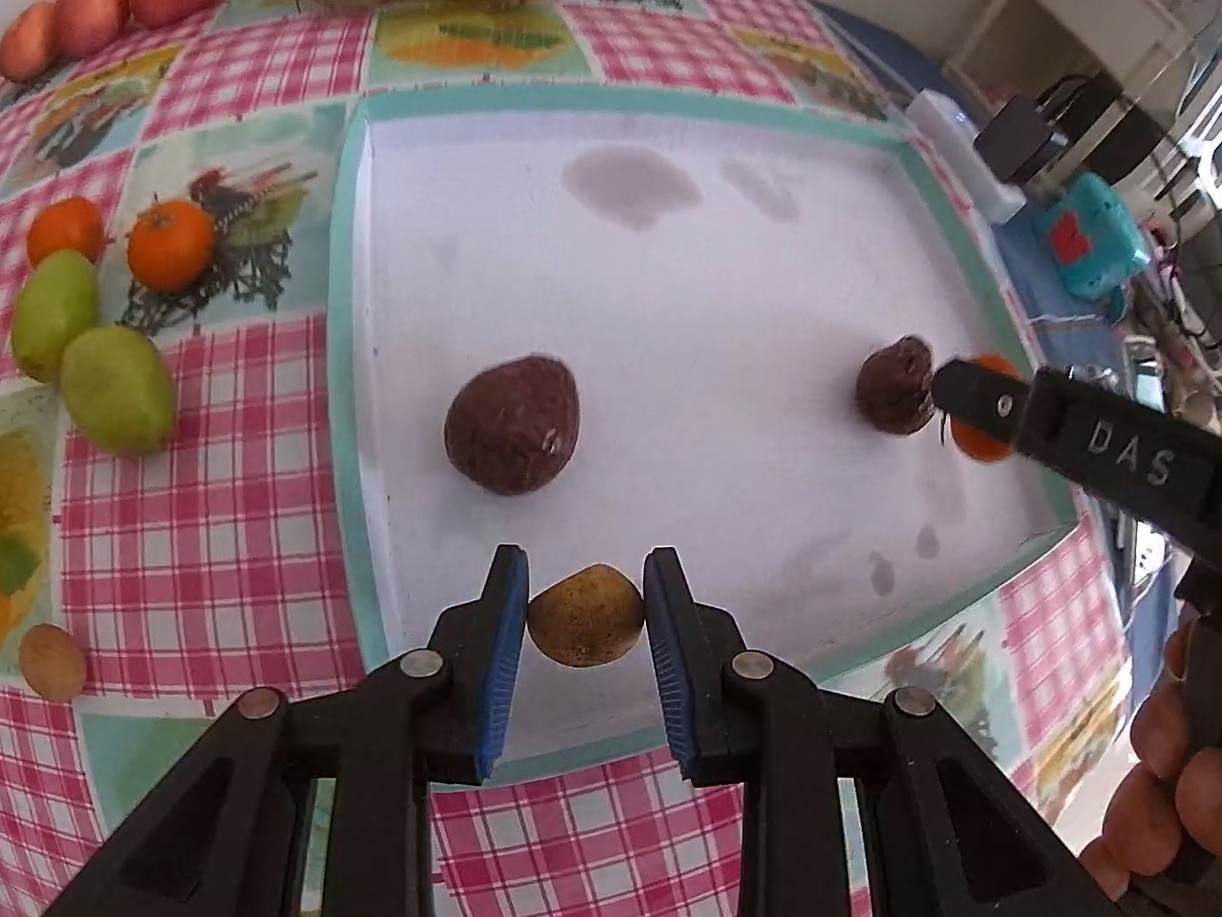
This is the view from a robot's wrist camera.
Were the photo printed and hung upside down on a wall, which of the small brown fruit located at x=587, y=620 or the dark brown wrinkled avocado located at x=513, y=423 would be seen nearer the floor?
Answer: the dark brown wrinkled avocado
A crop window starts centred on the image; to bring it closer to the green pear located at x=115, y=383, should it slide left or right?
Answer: left
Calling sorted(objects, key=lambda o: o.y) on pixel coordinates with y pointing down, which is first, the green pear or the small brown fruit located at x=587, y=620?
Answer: the green pear
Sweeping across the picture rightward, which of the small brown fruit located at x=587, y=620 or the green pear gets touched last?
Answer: the small brown fruit
